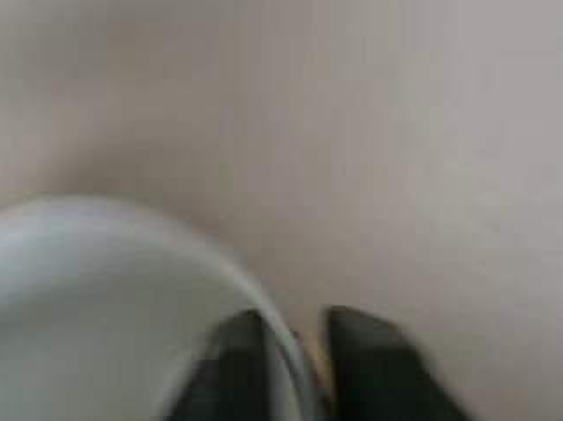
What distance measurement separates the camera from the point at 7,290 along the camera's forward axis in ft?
0.345

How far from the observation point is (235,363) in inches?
3.09

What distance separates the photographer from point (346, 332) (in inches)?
3.28

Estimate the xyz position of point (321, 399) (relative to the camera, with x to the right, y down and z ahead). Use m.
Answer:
(0.005, 0.023, 0.082)

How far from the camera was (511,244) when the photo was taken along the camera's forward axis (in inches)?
6.09

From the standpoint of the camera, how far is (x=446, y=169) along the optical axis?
6.29 inches

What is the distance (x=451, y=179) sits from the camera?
0.523ft

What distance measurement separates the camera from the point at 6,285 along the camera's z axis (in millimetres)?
105

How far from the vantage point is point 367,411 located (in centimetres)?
7.1

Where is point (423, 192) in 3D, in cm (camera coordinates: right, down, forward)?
(3.2, -0.4, 16.0)

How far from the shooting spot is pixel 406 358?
0.259 ft
